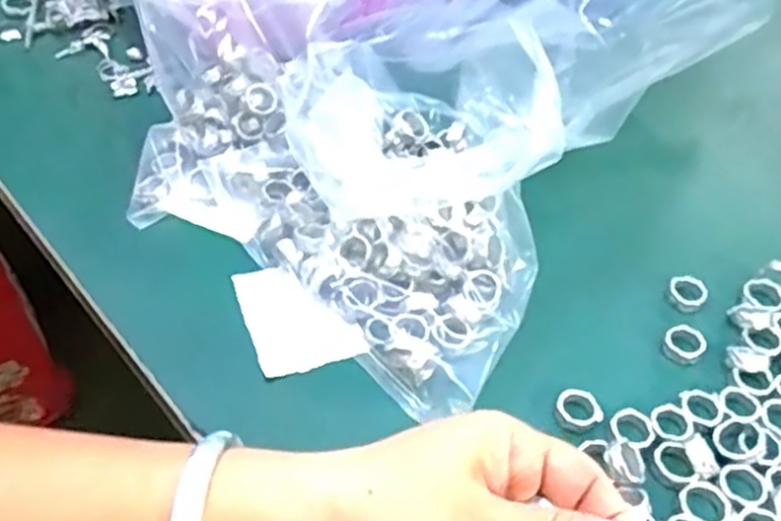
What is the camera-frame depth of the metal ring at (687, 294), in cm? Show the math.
Edge pixels: (666, 294), (708, 294)
True size across the line of sight ≈ 2.4 cm
Size in pixels = 708 − 666 = 42 px
Focal length ≈ 770 px
Depth = focal length × true size / size in pixels = 770 × 2.4 / 42 = 44.0 cm
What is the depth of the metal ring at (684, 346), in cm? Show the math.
Edge pixels: (662, 344), (707, 344)
True size across the line of sight ≈ 2.4 cm
Size in pixels = 707 − 662 = 45 px
Depth = focal length × true size / size in pixels = 770 × 2.4 / 45 = 41.1 cm
